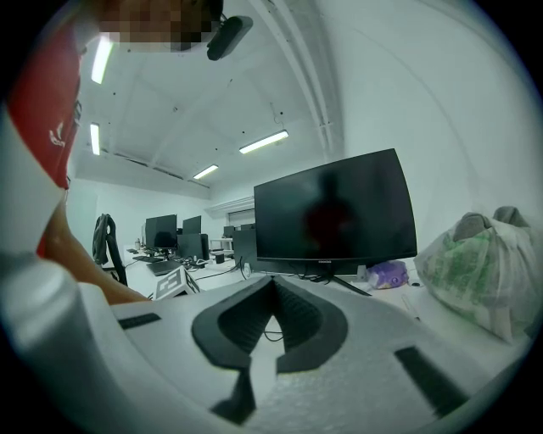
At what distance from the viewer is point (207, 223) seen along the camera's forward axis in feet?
16.785

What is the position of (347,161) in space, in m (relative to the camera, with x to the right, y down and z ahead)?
(0.269, -0.190, 0.409)

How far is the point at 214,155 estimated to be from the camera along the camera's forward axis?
144.34 inches

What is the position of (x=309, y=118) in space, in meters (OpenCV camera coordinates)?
(0.833, -2.223, 2.515)

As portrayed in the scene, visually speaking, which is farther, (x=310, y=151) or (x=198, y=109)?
(x=310, y=151)

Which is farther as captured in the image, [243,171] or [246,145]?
[243,171]

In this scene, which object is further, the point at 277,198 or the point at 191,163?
the point at 191,163

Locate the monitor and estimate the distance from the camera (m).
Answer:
(336, 208), 0.419 m

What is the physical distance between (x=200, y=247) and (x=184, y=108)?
288.6 centimetres

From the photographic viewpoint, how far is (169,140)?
8.445 ft

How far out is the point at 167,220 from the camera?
1.139 m

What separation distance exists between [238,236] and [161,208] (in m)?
4.658

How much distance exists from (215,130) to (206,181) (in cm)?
297.3

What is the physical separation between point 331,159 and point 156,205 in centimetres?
560.4

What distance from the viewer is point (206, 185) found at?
5.328 meters

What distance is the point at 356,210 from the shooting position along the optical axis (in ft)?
1.251

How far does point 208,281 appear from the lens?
56.5 centimetres

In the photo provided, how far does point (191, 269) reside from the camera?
783 mm
